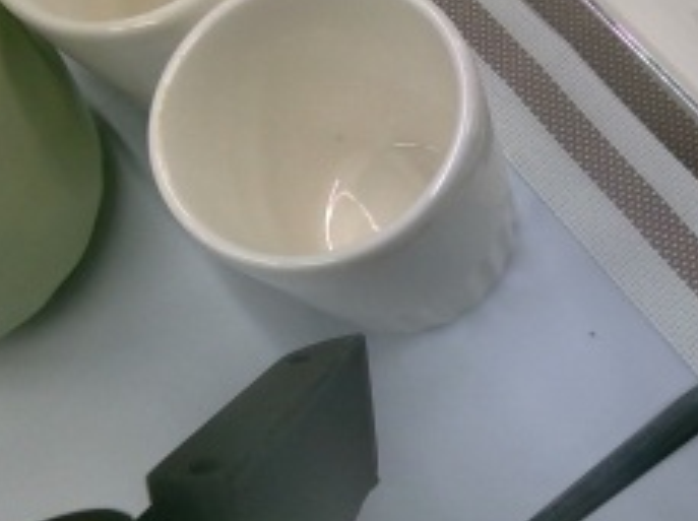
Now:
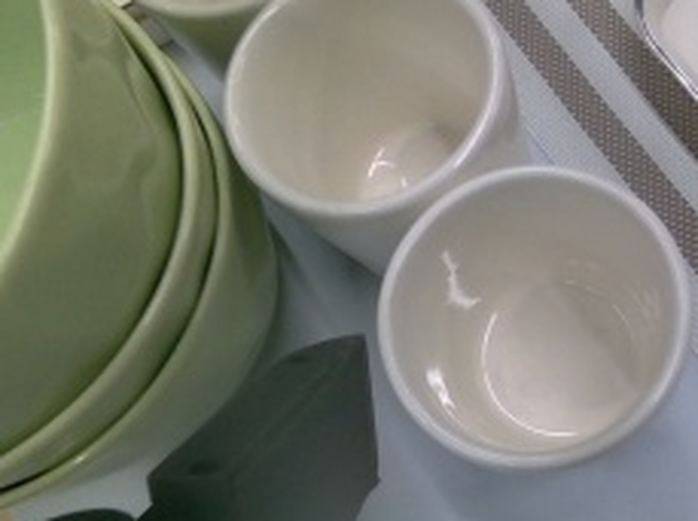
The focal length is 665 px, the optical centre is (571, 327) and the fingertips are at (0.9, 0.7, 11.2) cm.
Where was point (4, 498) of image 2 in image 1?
out of view
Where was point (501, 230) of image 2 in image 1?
[301, 59]
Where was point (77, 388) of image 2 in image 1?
out of view
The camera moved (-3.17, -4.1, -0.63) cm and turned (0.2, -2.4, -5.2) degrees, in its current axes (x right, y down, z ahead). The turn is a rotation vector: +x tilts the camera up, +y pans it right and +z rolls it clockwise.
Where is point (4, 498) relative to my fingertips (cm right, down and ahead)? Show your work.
Match in image 1: out of view, so can't triangulate
Estimated depth: about 13.1 cm
Right of the camera = (x - centre x) * depth / focal length = (4 - 571) * 13.1 / 665 = -11.2 cm
Down from the camera = (y - centre y) * depth / focal length = (498 - 327) * 13.1 / 665 = 3.4 cm
Offset = (right, down, depth) - fingertips = (-11.2, 3.4, 13.1) - (0.9, 0.7, 11.2) = (-12.1, 2.7, 1.9) cm
Would closing now pinch that exact spot? no
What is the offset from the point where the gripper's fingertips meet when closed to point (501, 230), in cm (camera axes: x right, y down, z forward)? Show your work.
Match in image 1: (301, 59)
Lens distortion: small
With the camera's turn undone = (301, 59) rotated by (-0.2, 2.4, 5.2) degrees = (358, 44)
Parallax in y = 44 - 230 = -186 px
Pixels from centre = 44 - 327 = -283 px
Depth = (focal length * move down - pixels from centre * move ahead) / parallax = (665 * (-4.1) - (-283) * (-0.63)) / (-186) = (-2726.5 - 178.29) / (-186) = -2904.79 / (-186) = 15.6 cm
Right of the camera = (x - centre x) * depth / focal length = (501 - 571) * 15.6 / 665 = -1.6 cm
Down from the camera = (y - centre y) * depth / focal length = (230 - 327) * 15.6 / 665 = -2.3 cm
Offset = (right, down, depth) - fingertips = (-1.6, -2.3, 15.6) - (0.9, 0.7, 11.2) = (-2.5, -3.0, 4.4) cm
Would closing now pinch that exact spot? no
